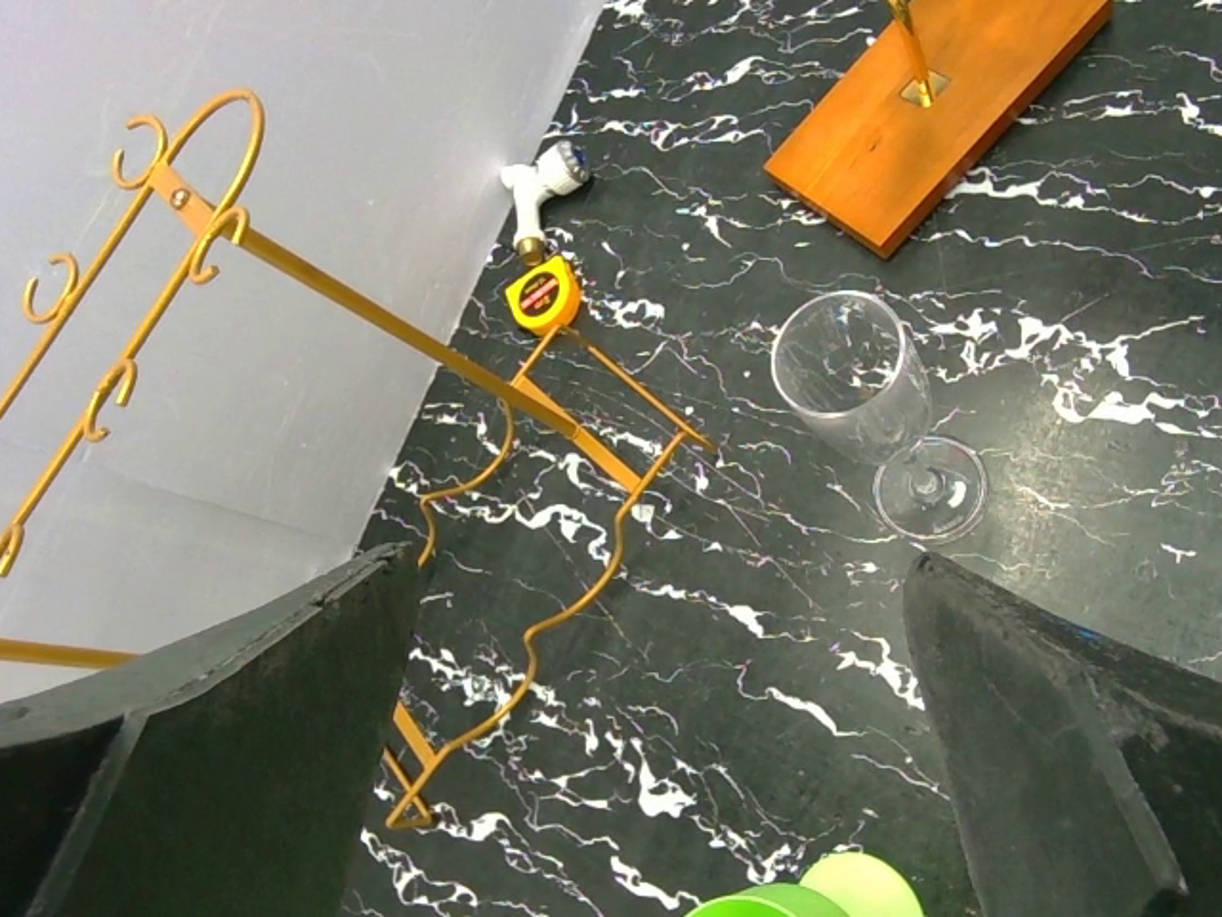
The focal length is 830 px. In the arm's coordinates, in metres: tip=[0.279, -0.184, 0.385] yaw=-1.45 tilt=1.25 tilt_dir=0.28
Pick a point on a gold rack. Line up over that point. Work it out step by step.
Gold rack: at (216, 220)
Going straight down, the gripper lands at: (950, 696)
Error right in the image ≈ -0.210 m
Error up in the image ≈ 0.164 m
Image right, in the arm's axes = (cos(yaw), sin(yaw)) = (cos(-1.45), sin(-1.45)) = (0.121, -0.993)
Image up, in the arm's axes = (-sin(yaw), cos(yaw)) = (0.993, 0.121)
Move = error right * image right + error up * image up = -0.210 * (0.121, -0.993) + 0.164 * (0.993, 0.121) = (0.137, 0.228) m
New position = tip + move = (0.279, -0.184) + (0.137, 0.228) = (0.416, 0.044) m
Distance to move = sqrt(0.137^2 + 0.228^2) = 0.266 m
Lined up to begin with (within 0.02 m)? 0.266 >= 0.02, so no
